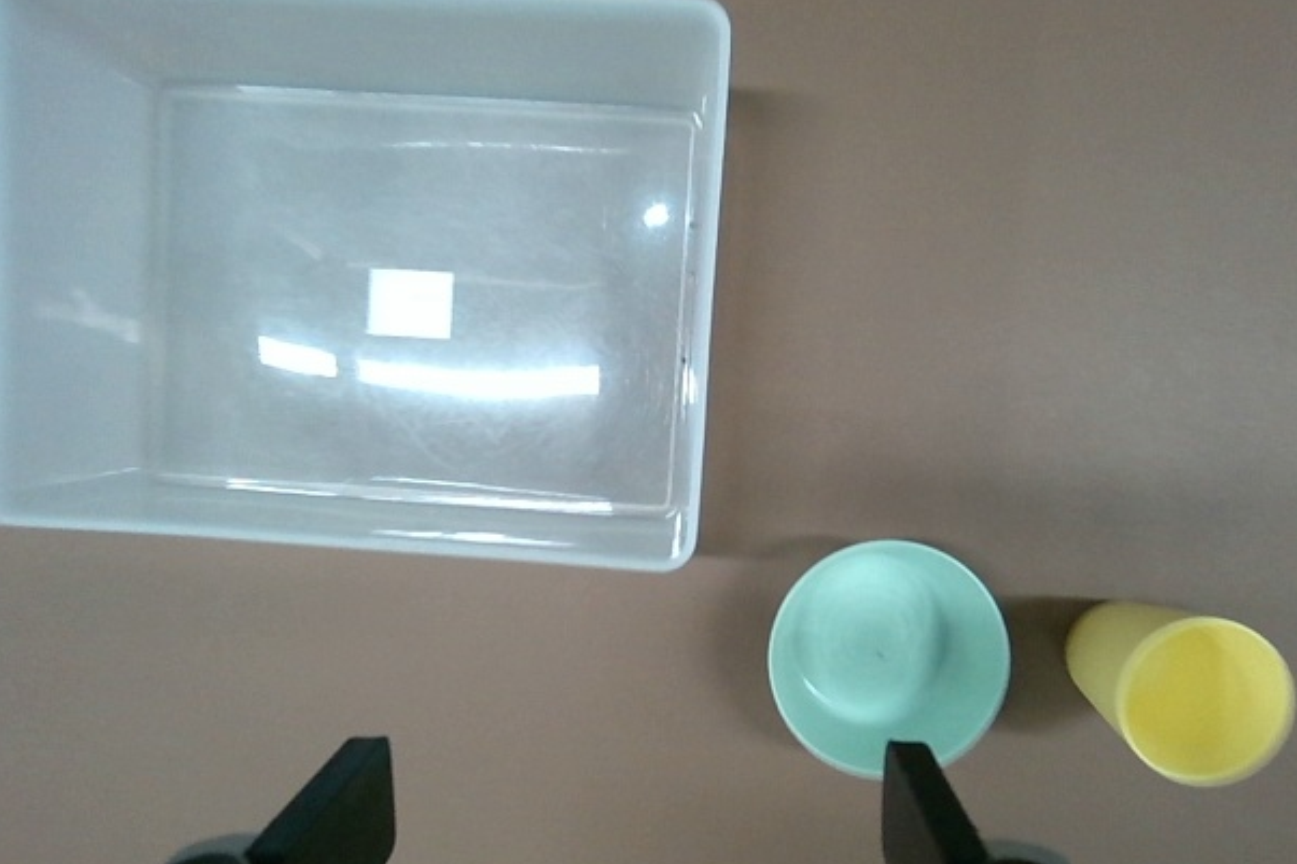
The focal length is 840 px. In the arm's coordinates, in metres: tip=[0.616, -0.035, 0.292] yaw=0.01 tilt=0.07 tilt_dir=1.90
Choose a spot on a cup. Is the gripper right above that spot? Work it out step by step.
Cup: pixel (1190, 694)
Spot straight below the gripper: (683, 574)
Gap right in the image ≈ 0.254 m
Gap up in the image ≈ -0.061 m
Image right, in the arm's axes = (cos(yaw), sin(yaw)) = (cos(0.01), sin(0.01)) = (1.000, 0.010)
Image up, in the arm's axes = (-sin(yaw), cos(yaw)) = (-0.010, 1.000)
Move = gap right * image right + gap up * image up = 0.254 * (1.000, 0.010) + (-0.061) * (-0.010, 1.000) = (0.255, -0.058) m
New position = tip + move = (0.616, -0.035) + (0.255, -0.058) = (0.871, -0.093) m
Distance to move = sqrt(0.255^2 + (-0.058)^2) = 0.262 m
Lined up (within 0.02 m)? 0.262 >= 0.02, so no
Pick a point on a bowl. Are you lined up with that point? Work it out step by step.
Bowl: pixel (886, 660)
Spot straight below the gripper: (683, 574)
Gap right in the image ≈ 0.111 m
Gap up in the image ≈ -0.050 m
Image right, in the arm's axes = (cos(yaw), sin(yaw)) = (cos(0.01), sin(0.01)) = (1.000, 0.010)
Image up, in the arm's axes = (-sin(yaw), cos(yaw)) = (-0.010, 1.000)
Move = gap right * image right + gap up * image up = 0.111 * (1.000, 0.010) + (-0.050) * (-0.010, 1.000) = (0.112, -0.049) m
New position = tip + move = (0.616, -0.035) + (0.112, -0.049) = (0.728, -0.084) m
Distance to move = sqrt(0.112^2 + (-0.049)^2) = 0.122 m
Lined up (within 0.02 m)? 0.122 >= 0.02, so no
